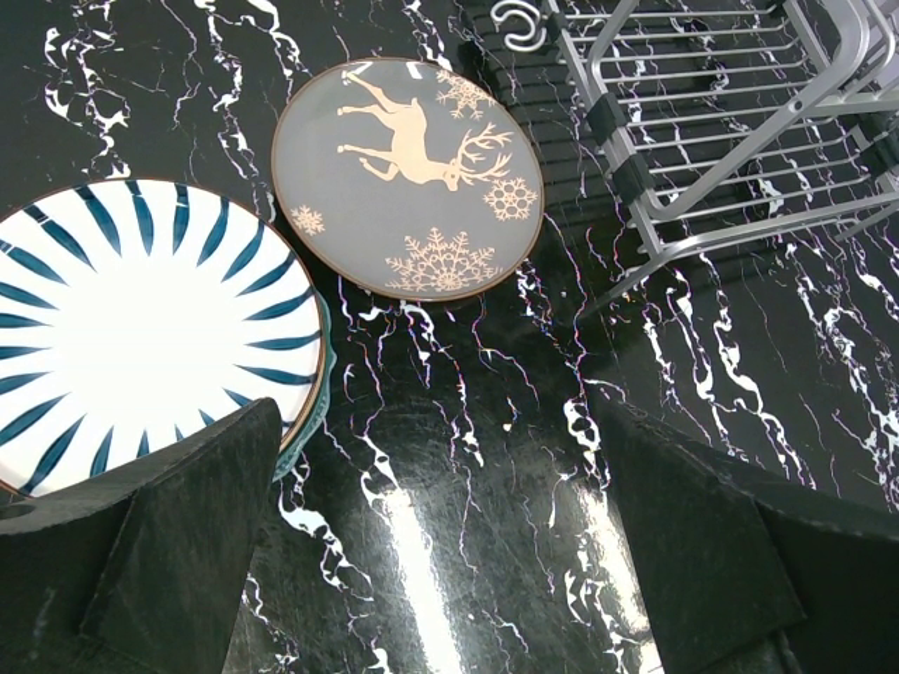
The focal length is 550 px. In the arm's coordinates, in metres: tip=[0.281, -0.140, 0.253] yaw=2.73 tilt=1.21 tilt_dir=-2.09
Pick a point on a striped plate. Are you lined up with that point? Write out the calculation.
Striped plate: at (158, 309)
Spot straight below the gripper: (349, 482)
Offset right in the picture ≈ -0.126 m
Offset up in the picture ≈ 0.094 m
Picture right, in the arm's axes = (cos(yaw), sin(yaw)) = (cos(2.73), sin(2.73)) = (-0.916, 0.400)
Picture up, in the arm's axes = (-sin(yaw), cos(yaw)) = (-0.400, -0.916)
Move = offset right · picture right + offset up · picture up = -0.126 · (-0.916, 0.400) + 0.094 · (-0.400, -0.916) = (0.078, -0.137) m
Target = tip + move = (0.281, -0.140) + (0.078, -0.137) = (0.359, -0.277) m
Length of the move = √(0.078² + (-0.137)²) = 0.158 m
Lined up (within 0.02 m)? 0.158 ≥ 0.02, so no
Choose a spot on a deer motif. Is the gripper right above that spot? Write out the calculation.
Deer motif: at (408, 157)
Spot straight below the gripper: (349, 482)
Offset right in the picture ≈ 0.026 m
Offset up in the picture ≈ 0.253 m
Picture right, in the arm's axes = (cos(yaw), sin(yaw)) = (cos(2.73), sin(2.73)) = (-0.916, 0.400)
Picture up, in the arm's axes = (-sin(yaw), cos(yaw)) = (-0.400, -0.916)
Move = offset right · picture right + offset up · picture up = 0.026 · (-0.916, 0.400) + 0.253 · (-0.400, -0.916) = (-0.125, -0.221) m
Target = tip + move = (0.281, -0.140) + (-0.125, -0.221) = (0.156, -0.361) m
Length of the move = √((-0.125)² + (-0.221)²) = 0.254 m
Lined up (within 0.02 m)? 0.254 ≥ 0.02, so no
